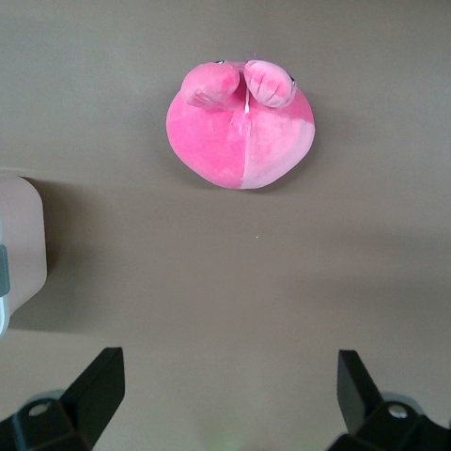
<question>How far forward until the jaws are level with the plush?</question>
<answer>24.5 centimeters in the pointing direction.</answer>
